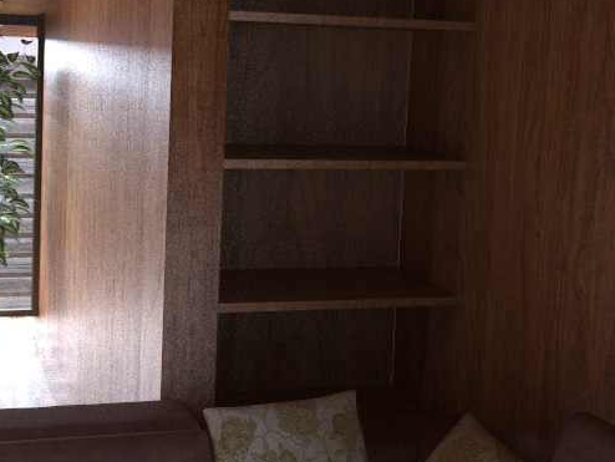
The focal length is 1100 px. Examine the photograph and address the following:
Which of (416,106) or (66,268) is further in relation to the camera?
(66,268)

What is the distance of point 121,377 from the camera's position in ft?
11.2

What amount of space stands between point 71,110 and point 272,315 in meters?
1.60

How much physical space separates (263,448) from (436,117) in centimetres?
115

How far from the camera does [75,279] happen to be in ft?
14.4

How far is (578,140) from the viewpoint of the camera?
2.56 metres

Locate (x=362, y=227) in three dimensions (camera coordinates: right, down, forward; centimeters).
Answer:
(17, -1, 344)

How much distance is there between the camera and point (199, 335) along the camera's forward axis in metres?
2.88

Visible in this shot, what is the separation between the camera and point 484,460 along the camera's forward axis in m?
2.42

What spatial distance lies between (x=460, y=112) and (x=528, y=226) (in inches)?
18.4

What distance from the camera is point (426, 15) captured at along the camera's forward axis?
3.28 m

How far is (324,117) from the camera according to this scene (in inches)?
131

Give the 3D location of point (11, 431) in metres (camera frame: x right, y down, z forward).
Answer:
(-0.68, 0.46, 2.52)

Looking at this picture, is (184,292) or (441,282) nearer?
(184,292)

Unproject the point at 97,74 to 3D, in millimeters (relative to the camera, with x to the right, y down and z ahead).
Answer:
(-742, -554, 3843)

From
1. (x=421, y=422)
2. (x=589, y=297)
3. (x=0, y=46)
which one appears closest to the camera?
(x=589, y=297)

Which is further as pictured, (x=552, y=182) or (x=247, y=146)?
(x=247, y=146)

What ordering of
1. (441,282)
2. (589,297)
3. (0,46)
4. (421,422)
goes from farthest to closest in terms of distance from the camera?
(0,46), (441,282), (421,422), (589,297)

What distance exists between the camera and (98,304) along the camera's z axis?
383 centimetres

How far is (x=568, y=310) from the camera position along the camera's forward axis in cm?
261

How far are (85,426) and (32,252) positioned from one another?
3255 mm

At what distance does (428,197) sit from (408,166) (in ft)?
1.03

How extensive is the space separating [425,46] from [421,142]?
0.94ft
